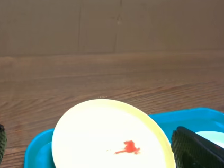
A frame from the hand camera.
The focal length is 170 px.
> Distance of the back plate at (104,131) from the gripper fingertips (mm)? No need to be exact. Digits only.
222
